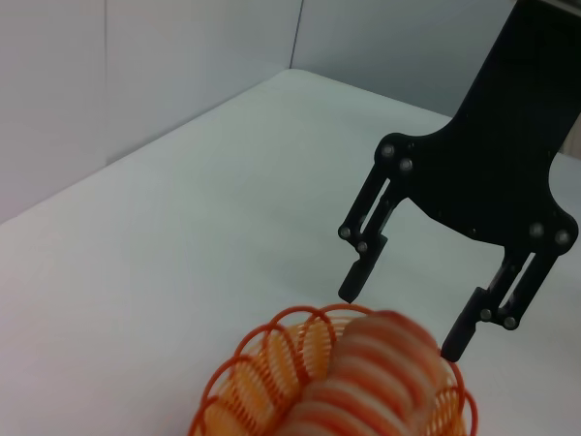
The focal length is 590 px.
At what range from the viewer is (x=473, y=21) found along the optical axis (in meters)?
0.792

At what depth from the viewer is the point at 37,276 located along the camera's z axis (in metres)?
0.397

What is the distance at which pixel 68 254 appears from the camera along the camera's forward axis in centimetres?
42.1

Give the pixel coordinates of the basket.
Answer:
[236,374]

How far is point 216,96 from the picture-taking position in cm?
66.8

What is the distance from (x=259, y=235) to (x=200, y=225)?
0.159 feet

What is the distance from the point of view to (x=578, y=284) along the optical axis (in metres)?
0.498

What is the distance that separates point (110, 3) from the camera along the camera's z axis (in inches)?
18.10

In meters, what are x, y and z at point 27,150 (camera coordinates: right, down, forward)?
(-0.192, -0.049, 0.436)

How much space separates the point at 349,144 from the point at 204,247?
25.7cm

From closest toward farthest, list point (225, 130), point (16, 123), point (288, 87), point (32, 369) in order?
point (32, 369) → point (16, 123) → point (225, 130) → point (288, 87)

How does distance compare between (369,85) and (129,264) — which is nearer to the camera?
(129,264)

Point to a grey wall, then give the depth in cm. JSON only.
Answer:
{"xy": [131, 62], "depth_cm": 50.8}

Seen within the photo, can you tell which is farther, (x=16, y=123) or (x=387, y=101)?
(x=387, y=101)

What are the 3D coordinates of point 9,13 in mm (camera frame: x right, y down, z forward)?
(-179, -130, 379)

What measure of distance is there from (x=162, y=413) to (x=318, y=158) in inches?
13.57

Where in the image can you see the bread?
(367, 389)

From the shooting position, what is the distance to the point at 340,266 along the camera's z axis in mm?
461

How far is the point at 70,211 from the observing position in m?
0.462

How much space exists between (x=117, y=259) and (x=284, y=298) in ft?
0.403
